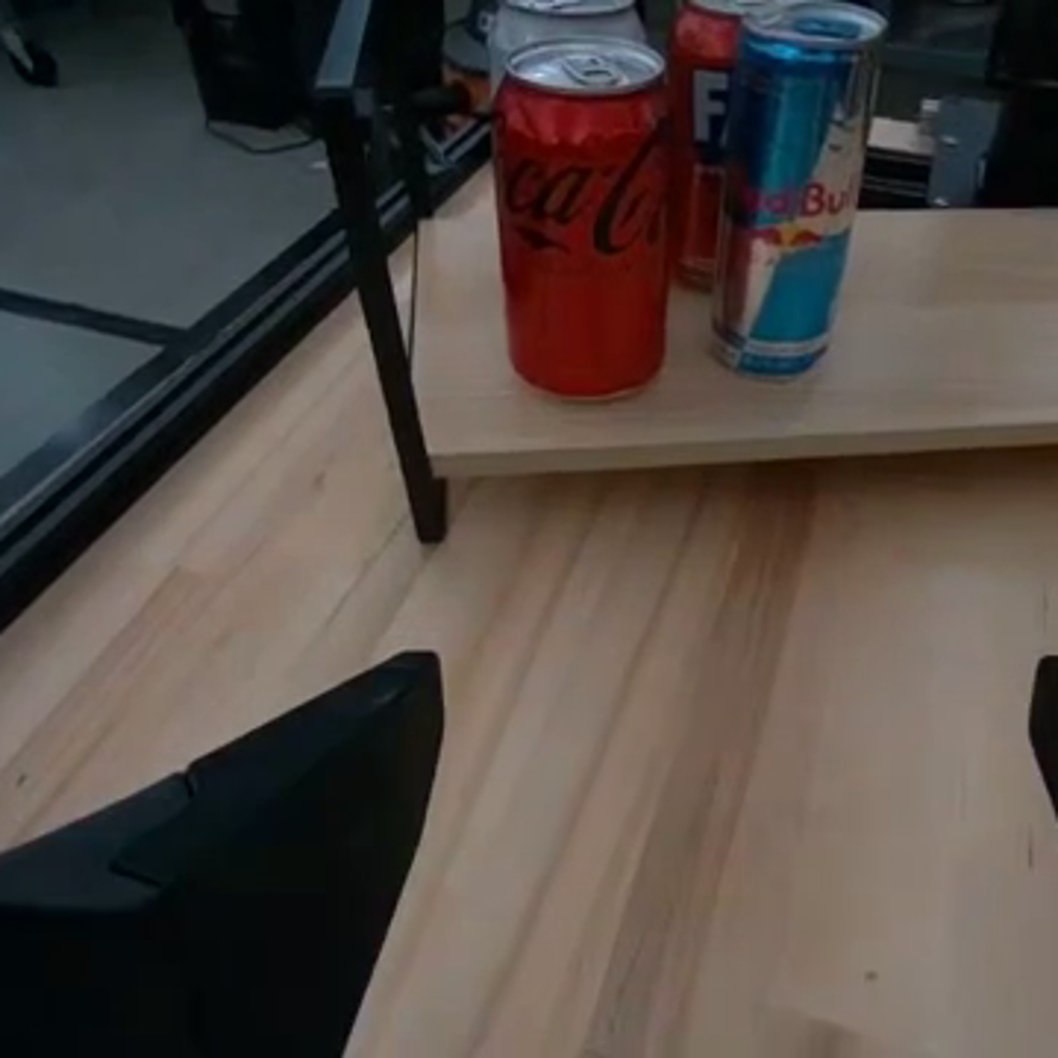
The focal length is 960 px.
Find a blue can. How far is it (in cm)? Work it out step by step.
Location: (803, 89)
Edges: (727, 177), (855, 198)
Apparent size = √((855 − 727)² + (198 − 177)²) = 130 px
Actual size ≈ 4.9 cm
Distance from the camera = focal length × actual size ÷ apparent size = 960 × 4.9 ÷ 130 = 36.2 cm
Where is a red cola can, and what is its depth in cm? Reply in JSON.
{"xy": [580, 136], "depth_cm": 31.0}
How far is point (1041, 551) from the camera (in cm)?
40.7
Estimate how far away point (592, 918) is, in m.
0.280
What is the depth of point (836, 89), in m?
0.329
